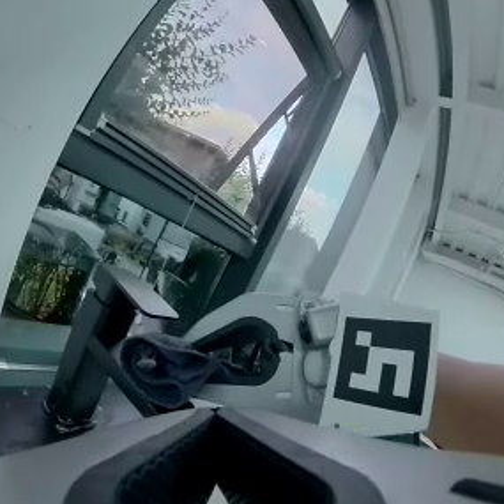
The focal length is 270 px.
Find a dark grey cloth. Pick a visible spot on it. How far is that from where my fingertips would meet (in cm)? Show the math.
Where the fingertips would meet: at (232, 404), depth ≈ 11.0 cm
Dark grey cloth: at (167, 370), depth ≈ 18.4 cm
Ahead = object depth - fingertip depth = 18.4 - 11.0 = 7.4 cm
Right of the fingertips ≈ -4.2 cm
Down from the fingertips ≈ 1.0 cm
Distance = √(ahead² + right² + down²) = √(7.4² + (-4.2)² + 1.0²) = 8.6 cm
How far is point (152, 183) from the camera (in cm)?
60.0
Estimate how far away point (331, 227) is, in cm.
158.8
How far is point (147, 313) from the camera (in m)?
0.20
